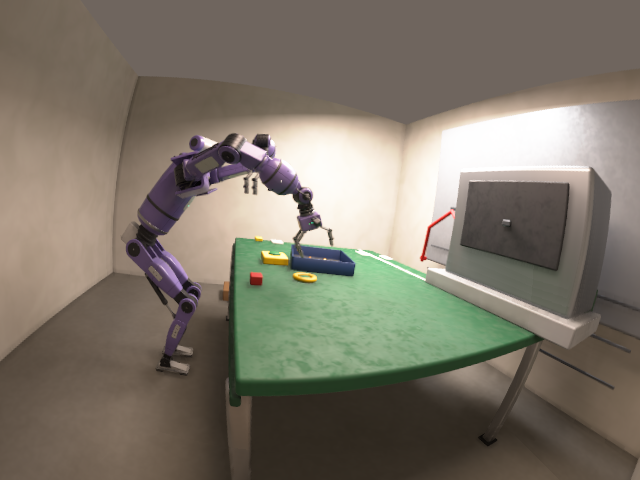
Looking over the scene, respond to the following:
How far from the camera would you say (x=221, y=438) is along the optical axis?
37.53 inches

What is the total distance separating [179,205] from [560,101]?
272.5 centimetres

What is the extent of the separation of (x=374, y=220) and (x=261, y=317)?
2945 mm

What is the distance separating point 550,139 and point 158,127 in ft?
12.058

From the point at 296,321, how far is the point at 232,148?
24.73 inches

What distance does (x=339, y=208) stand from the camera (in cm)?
336.8

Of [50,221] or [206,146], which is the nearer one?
[206,146]

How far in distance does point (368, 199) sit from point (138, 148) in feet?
9.572

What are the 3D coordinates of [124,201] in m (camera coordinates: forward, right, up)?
(2.577, -2.266, 0.446)

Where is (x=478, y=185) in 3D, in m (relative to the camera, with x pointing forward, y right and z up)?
(1.235, 0.824, 0.283)

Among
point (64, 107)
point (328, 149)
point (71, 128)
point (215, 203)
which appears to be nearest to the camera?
point (64, 107)

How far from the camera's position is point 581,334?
26.34 inches

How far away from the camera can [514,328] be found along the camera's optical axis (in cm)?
86.8

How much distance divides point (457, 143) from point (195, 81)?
9.561ft

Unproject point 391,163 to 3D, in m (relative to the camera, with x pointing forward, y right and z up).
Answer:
(3.484, 0.961, 1.028)

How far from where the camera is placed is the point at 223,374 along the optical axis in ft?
4.763

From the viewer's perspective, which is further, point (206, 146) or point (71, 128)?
point (71, 128)

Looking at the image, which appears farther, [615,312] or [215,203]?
[215,203]

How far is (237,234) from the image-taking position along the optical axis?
10.011ft

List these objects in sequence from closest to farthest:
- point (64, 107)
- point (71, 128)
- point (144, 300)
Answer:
point (64, 107) < point (71, 128) < point (144, 300)

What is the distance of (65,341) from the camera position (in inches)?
46.46

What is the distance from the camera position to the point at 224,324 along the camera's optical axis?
2.112 m

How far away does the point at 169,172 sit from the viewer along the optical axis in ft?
3.994
